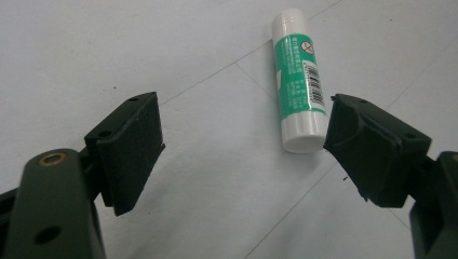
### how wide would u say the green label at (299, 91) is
22 millimeters.

